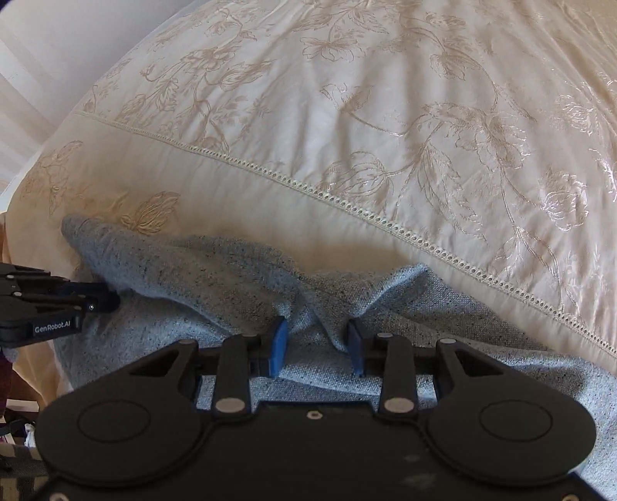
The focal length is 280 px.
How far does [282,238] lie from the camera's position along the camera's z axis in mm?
189

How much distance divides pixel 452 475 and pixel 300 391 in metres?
0.12

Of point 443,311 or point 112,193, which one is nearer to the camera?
point 443,311

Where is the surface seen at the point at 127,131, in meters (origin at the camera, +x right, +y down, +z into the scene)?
(-0.234, -0.150, 0.273)

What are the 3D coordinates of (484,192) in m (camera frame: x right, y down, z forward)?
(0.111, -0.041, 0.167)

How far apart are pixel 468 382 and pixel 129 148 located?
351mm

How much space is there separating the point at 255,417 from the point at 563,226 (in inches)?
8.44

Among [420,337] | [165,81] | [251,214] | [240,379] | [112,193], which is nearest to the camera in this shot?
[240,379]

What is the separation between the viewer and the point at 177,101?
0.27 meters

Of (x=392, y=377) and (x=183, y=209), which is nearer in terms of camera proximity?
(x=392, y=377)

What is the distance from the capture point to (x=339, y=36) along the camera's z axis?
0.26 metres

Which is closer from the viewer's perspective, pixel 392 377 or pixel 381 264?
pixel 392 377

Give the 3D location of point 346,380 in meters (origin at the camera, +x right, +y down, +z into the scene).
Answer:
(0.013, 0.061, 0.128)

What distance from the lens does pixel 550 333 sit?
0.13 meters

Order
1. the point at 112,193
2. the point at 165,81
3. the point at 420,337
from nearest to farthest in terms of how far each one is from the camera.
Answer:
the point at 420,337 → the point at 112,193 → the point at 165,81

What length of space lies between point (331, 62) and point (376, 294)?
23.2 centimetres

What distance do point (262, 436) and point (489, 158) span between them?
0.21 m

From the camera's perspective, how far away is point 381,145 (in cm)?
19.4

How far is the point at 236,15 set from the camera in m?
0.33

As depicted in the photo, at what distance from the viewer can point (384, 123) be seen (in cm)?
19.9

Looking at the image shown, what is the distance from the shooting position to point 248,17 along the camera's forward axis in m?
0.32

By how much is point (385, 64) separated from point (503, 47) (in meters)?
0.16

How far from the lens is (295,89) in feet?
0.76
